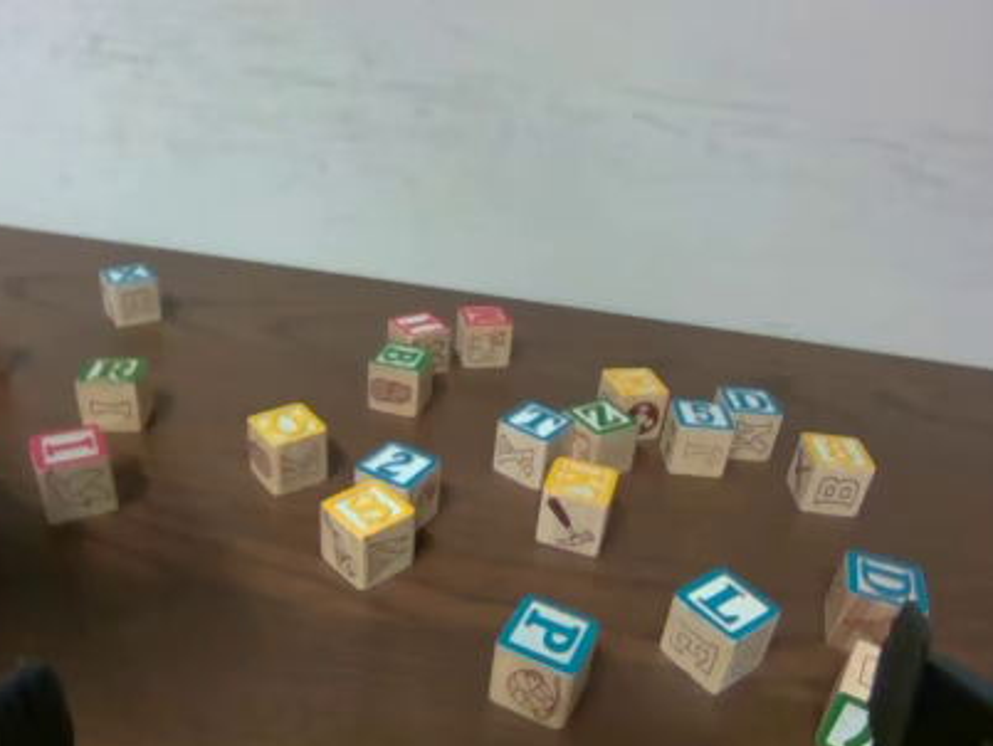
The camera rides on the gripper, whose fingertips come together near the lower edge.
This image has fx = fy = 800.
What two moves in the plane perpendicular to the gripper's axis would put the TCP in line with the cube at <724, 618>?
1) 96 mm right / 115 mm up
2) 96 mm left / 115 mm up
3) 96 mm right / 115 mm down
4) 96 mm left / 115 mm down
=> 3)
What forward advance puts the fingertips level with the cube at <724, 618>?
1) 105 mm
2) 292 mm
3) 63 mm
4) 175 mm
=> 4)
